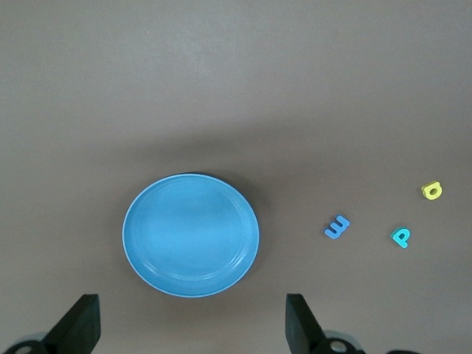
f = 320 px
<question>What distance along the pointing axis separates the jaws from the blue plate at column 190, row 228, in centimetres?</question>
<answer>30.8 centimetres</answer>
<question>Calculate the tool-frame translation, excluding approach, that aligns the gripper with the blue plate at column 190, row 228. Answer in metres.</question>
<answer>left: 0.025 metres, down: 0.036 metres</answer>
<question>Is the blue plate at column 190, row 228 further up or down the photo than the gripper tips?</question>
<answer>up</answer>
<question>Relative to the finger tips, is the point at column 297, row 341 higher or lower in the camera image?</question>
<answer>lower</answer>
